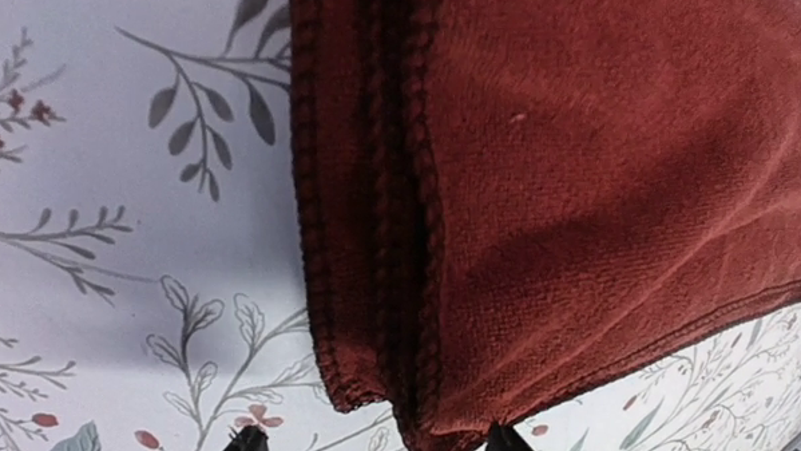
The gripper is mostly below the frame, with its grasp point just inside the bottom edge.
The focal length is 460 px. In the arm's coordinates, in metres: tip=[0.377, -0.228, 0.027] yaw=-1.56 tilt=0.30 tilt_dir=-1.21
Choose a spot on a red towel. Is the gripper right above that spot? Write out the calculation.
Red towel: pixel (551, 95)
Going straight down, the gripper lands at: (357, 394)
Error right in the image ~ 0.044 m
Error up in the image ~ 0.075 m
Image right, in the arm's axes = (cos(yaw), sin(yaw)) = (cos(-1.56), sin(-1.56)) = (0.011, -1.000)
Image up, in the arm's axes = (-sin(yaw), cos(yaw)) = (1.000, 0.011)
Move = error right * image right + error up * image up = 0.044 * (0.011, -1.000) + 0.075 * (1.000, 0.011) = (0.075, -0.043) m
Goal = tip + move = (0.377, -0.228) + (0.075, -0.043) = (0.452, -0.271) m
Length of the move = sqrt(0.075**2 + (-0.043)**2) = 0.086 m
Lined up (within 0.02 m)? 0.086 >= 0.02, so no
